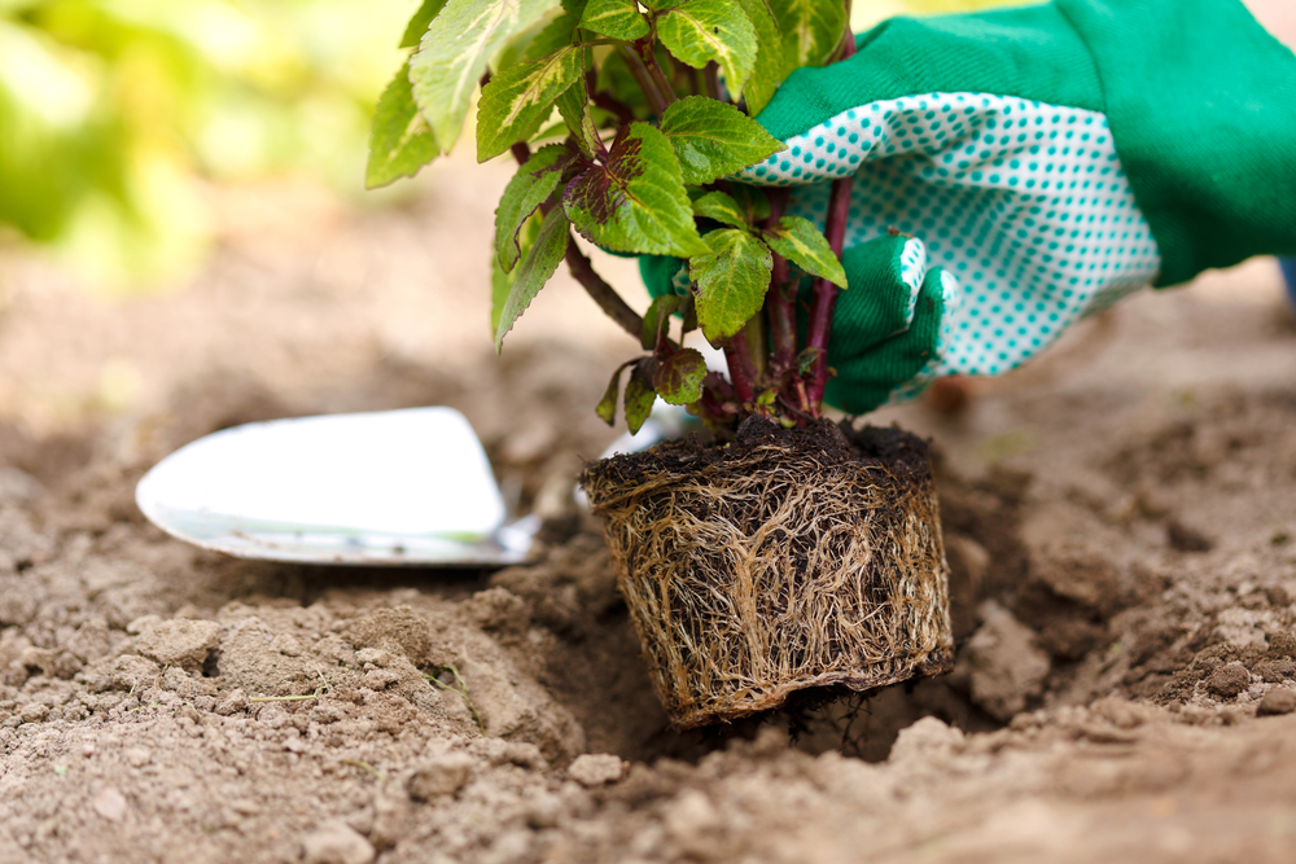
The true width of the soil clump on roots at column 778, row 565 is 4 inches.
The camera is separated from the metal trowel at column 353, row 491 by 17 inches.
